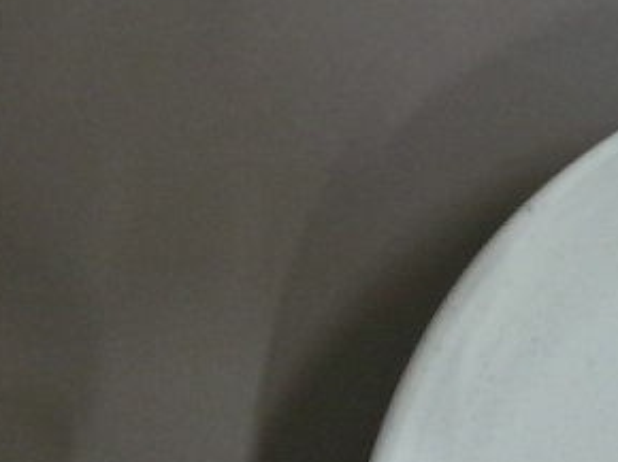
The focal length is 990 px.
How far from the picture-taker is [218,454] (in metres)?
0.190

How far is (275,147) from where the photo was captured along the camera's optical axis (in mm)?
187

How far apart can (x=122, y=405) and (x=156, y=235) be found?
0.031 m

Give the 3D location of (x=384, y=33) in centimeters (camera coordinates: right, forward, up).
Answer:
(1.5, 19.0, 3.9)

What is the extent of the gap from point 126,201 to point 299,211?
3.2 cm

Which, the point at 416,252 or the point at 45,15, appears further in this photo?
the point at 416,252

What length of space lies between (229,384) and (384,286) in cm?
3.5

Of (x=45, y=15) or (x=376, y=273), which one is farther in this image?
(x=376, y=273)

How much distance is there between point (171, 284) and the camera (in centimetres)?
18.5

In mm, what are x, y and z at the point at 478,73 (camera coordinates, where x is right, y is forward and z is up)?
(34, 196, 32)

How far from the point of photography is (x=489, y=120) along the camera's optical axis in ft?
0.649

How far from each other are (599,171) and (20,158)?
0.104 m

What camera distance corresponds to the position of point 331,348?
19.3 cm

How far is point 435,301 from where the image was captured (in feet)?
0.651

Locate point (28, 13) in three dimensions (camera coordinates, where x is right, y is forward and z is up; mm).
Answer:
(-48, 173, 38)

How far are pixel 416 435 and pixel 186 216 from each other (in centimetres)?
5.9

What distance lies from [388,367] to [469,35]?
2.68 inches

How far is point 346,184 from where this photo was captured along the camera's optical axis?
19.1cm

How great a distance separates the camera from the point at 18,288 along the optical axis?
0.583 feet

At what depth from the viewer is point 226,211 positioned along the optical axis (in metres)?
0.186
